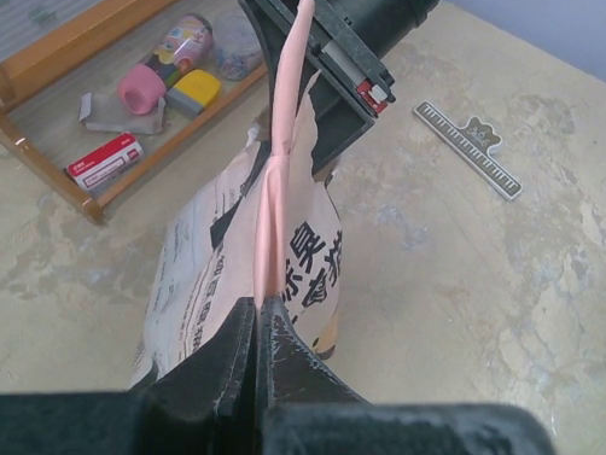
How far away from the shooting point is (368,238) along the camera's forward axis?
471mm

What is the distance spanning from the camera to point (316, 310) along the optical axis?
0.789 ft

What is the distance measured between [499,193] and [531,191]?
39 millimetres

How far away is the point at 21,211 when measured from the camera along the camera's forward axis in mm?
444

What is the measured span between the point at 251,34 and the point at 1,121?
10.53 inches

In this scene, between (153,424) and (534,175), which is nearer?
(153,424)

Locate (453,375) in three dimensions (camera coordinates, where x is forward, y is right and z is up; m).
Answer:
(0.416, 0.132, -0.131)

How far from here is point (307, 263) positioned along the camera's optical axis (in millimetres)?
221

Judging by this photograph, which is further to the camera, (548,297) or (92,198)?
(548,297)

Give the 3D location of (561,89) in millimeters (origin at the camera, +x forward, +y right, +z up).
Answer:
(596, 325, 173)

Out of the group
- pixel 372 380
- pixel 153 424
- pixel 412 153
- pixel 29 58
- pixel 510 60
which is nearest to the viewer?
pixel 153 424

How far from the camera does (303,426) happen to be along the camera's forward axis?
0.108 ft

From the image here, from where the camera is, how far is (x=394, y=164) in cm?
51.5

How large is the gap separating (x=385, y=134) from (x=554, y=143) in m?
0.20

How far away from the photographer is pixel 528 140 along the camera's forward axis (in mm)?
551

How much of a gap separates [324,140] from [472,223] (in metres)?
0.27

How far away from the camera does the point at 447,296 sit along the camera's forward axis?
1.479 ft

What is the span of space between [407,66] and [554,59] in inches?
8.05

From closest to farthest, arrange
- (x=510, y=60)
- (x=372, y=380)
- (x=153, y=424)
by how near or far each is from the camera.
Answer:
1. (x=153, y=424)
2. (x=372, y=380)
3. (x=510, y=60)

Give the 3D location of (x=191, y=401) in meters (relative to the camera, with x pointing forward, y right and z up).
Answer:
(0.071, -0.017, -0.027)

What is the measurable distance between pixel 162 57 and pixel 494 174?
37.7cm

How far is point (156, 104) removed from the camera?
49.4 cm
